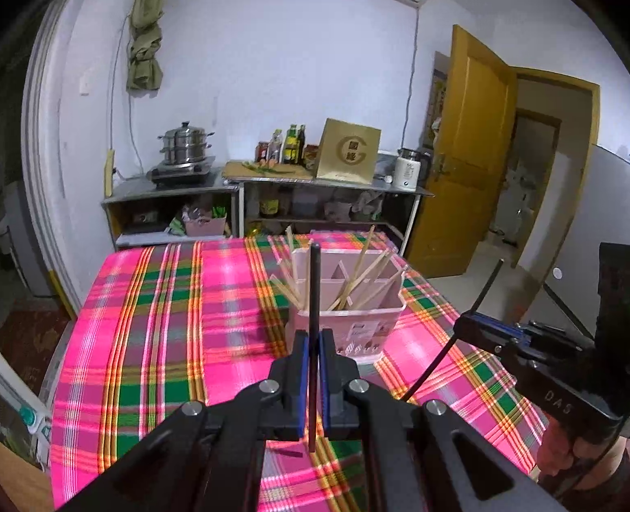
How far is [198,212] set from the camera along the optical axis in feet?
3.765

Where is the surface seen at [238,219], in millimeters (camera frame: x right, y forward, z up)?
(-382, 1201, 183)

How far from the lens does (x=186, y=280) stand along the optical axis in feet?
1.511

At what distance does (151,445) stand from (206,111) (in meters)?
1.641

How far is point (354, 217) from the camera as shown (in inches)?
66.66

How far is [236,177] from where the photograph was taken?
1.076 m

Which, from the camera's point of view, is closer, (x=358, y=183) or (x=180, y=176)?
(x=180, y=176)

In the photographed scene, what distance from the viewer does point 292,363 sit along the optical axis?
0.090 metres

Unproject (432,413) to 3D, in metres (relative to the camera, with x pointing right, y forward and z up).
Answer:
(0.036, 0.059, -0.047)

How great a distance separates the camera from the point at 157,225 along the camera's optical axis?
45.40 inches

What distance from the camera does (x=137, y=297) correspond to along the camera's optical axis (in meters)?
0.394

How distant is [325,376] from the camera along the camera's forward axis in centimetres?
8.3

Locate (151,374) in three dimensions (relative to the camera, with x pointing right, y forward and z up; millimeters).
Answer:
(-235, 271, -165)

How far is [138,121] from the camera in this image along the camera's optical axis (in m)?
1.116

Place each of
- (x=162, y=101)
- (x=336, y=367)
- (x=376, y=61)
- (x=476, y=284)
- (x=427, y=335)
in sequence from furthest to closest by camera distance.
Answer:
(x=476, y=284) > (x=376, y=61) > (x=162, y=101) > (x=427, y=335) > (x=336, y=367)

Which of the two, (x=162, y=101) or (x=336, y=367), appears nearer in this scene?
(x=336, y=367)

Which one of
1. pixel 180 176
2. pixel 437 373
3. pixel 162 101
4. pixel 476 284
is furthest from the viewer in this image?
pixel 476 284

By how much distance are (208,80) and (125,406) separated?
1.613 metres

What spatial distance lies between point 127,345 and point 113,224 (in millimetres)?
1083

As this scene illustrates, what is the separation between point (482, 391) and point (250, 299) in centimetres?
45.1

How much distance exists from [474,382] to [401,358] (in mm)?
146

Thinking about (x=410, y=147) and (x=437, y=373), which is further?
(x=410, y=147)

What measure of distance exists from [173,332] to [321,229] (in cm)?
137.4
